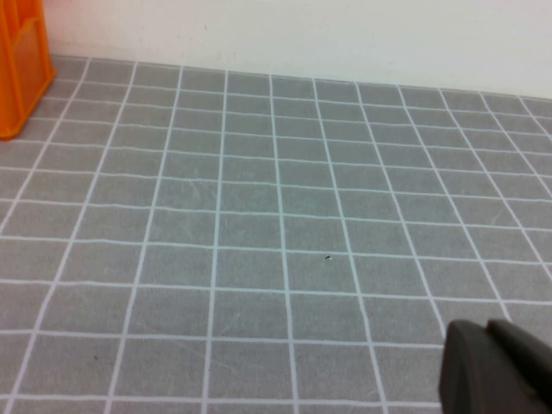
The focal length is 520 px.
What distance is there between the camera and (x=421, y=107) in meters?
0.55

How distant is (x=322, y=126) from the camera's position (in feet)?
1.63

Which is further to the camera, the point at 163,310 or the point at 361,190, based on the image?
the point at 361,190

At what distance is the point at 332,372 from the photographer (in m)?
0.30

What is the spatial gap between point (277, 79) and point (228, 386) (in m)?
0.37

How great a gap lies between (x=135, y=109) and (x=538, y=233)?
0.36 m

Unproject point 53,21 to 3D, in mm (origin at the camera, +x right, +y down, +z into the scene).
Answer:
(-221, -196, 527)

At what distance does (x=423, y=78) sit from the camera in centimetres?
57.9

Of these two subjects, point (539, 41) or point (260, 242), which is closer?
point (260, 242)

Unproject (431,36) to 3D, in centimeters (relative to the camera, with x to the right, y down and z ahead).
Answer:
(16.4, -18.9, 54.9)

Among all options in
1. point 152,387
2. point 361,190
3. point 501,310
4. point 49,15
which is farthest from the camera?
point 49,15

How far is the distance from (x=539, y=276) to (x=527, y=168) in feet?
0.47

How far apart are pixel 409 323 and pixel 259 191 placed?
0.15 m

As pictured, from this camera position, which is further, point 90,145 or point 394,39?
point 394,39

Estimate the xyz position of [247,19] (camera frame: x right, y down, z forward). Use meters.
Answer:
(-0.028, -0.201, 0.532)

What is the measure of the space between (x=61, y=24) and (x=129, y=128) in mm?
161

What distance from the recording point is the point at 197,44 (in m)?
0.55

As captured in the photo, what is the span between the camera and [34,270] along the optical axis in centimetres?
32.6

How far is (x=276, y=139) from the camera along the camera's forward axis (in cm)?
47.2

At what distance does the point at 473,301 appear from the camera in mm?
351

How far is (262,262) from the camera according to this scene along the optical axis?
0.35 m

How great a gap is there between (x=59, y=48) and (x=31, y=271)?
12.16 inches

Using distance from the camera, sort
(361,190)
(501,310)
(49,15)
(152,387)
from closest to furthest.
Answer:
(152,387)
(501,310)
(361,190)
(49,15)
